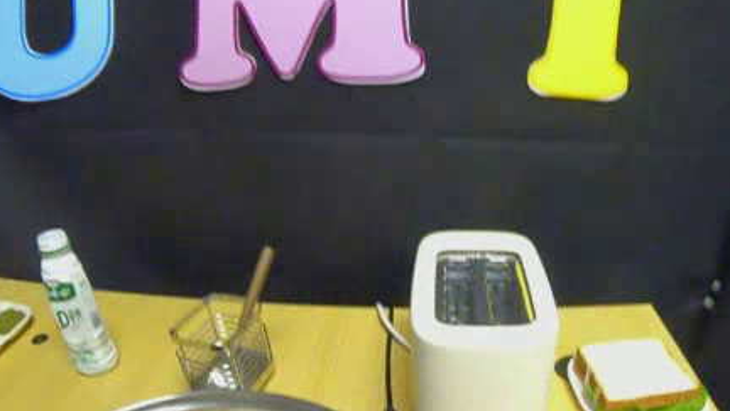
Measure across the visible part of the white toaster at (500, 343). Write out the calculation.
True size ≈ 11.9 cm
Edges: (409, 343), (556, 343)
Apparent size = 556 - 409 = 147 px
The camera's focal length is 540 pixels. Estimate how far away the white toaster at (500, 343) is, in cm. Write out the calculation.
Depth = focal length · true size / apparent size = 540 · 11.9 / 147 = 43.7 cm
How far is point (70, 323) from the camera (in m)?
0.521
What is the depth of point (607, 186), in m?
0.865
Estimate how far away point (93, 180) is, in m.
0.774
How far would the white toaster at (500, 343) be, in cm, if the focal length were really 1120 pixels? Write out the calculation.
Depth = focal length · true size / apparent size = 1120 · 11.9 / 147 = 90.7 cm
